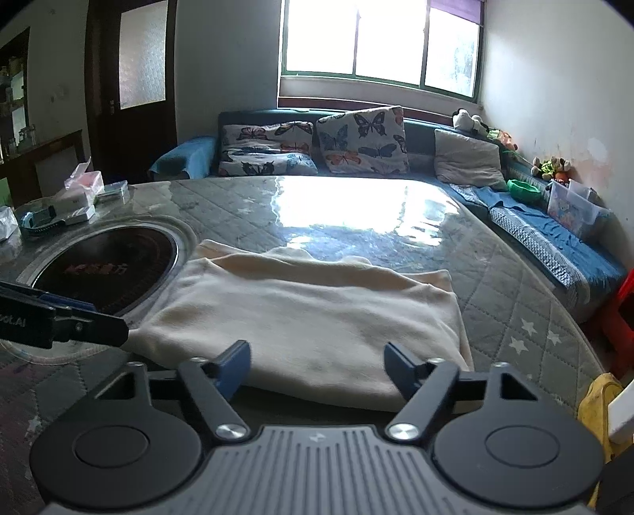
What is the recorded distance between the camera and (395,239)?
387mm

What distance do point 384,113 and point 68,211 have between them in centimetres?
192.1

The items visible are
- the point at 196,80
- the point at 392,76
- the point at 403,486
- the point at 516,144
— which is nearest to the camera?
the point at 403,486

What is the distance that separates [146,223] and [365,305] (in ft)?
1.219

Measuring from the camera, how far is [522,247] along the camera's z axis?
126.6cm

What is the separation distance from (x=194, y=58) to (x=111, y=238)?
1.995 m

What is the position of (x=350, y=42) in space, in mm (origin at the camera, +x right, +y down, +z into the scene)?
(313, -2206, 2150)

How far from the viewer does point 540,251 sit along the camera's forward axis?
1142 millimetres

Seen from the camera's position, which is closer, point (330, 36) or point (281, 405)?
point (281, 405)

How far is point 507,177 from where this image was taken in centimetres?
195.6

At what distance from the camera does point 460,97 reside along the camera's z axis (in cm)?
245.2

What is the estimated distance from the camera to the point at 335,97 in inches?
90.62

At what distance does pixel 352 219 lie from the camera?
43.2 centimetres

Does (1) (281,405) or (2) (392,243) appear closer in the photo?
(1) (281,405)

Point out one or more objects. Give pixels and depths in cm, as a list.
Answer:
- cream garment (309, 313): 24.0 cm
- blue sofa (555, 246): 114.8 cm

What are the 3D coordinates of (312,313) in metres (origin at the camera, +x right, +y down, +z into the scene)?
(-0.004, 0.032, 0.241)

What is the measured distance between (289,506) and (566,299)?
147.0 cm

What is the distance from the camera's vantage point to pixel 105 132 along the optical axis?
73.49 inches
